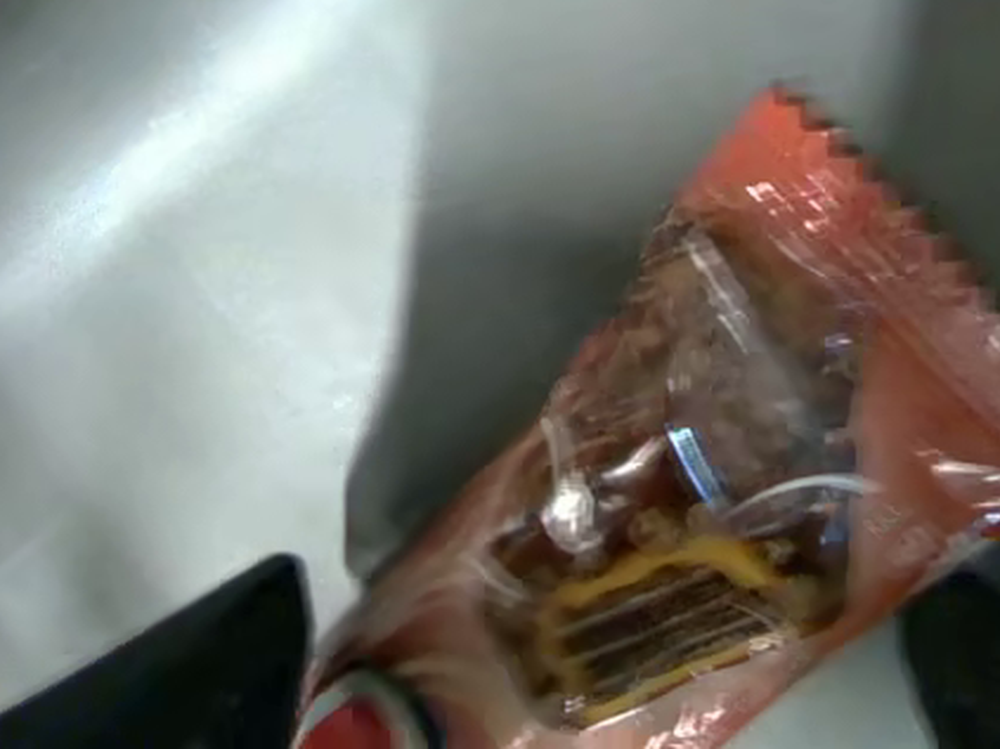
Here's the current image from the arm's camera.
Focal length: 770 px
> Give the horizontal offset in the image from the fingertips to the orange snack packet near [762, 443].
1.8 cm right
